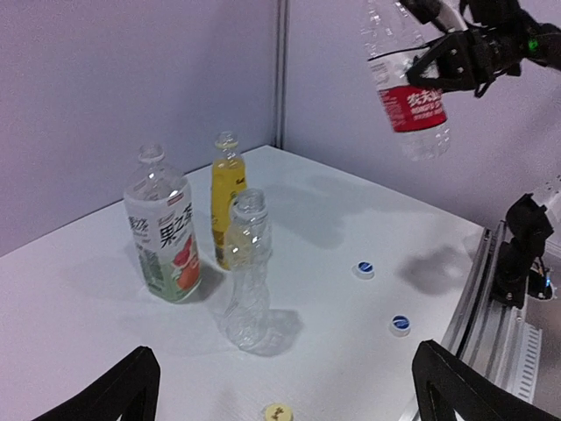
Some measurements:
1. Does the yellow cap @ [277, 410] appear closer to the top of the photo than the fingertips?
No.
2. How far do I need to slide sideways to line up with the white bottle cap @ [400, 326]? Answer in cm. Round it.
Relative to the jaws, the side-to-side position of the white bottle cap @ [400, 326] is 17 cm right.
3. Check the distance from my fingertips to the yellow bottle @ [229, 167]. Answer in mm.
Right now, the yellow bottle @ [229, 167] is 344 mm from the gripper tips.
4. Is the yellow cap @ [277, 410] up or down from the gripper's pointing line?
To aim directly at the yellow cap @ [277, 410], the end effector must shift, in its own frame, down.
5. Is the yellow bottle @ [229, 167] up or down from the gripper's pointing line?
In the gripper frame, pointing straight at the yellow bottle @ [229, 167] requires the gripper to move down.
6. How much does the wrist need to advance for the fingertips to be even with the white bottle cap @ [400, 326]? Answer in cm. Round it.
The forward offset of the white bottle cap @ [400, 326] from the gripper's fingertips along the gripper's axis is 20 cm.
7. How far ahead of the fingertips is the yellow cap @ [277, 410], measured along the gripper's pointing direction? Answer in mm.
The remaining forward travel before the fingers are even with the yellow cap @ [277, 410] is 92 mm.
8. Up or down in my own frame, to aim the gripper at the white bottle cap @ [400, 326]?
For pointing at the white bottle cap @ [400, 326], the required vertical shift in the gripper frame is down.
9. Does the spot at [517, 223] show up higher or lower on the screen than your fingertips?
In the image, the spot at [517, 223] appears higher than the fingertips.
